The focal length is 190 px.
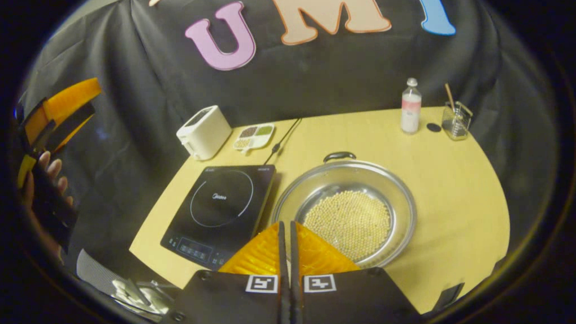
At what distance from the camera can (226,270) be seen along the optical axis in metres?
0.079

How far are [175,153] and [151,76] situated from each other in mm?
454

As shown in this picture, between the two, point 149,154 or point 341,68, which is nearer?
point 341,68

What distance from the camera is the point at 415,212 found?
25.0cm

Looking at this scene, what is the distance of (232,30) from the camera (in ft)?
1.441

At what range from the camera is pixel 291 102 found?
0.662 metres

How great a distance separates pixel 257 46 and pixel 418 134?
2.071ft

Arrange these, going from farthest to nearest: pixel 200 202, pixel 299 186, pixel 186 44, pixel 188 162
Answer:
pixel 188 162
pixel 186 44
pixel 200 202
pixel 299 186

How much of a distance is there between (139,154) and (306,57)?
0.877 metres

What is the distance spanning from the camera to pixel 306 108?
0.678 meters

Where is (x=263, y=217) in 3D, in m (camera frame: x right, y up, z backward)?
(-0.058, -0.150, -0.412)

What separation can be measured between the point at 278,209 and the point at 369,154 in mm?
314

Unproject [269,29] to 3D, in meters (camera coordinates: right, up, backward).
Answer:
(-0.059, 0.484, -0.435)

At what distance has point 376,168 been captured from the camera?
33.7cm

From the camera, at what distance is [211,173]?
499mm

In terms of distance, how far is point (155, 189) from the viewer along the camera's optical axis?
741 mm

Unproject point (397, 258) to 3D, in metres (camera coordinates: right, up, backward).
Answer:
(0.205, -0.209, -0.249)

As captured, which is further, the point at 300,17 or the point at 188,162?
the point at 188,162

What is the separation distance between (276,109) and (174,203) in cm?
56.1

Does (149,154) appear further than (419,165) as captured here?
Yes

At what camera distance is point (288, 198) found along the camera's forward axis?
358 mm

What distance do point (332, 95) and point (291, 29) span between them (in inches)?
12.02

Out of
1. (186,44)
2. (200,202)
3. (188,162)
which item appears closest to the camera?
(200,202)
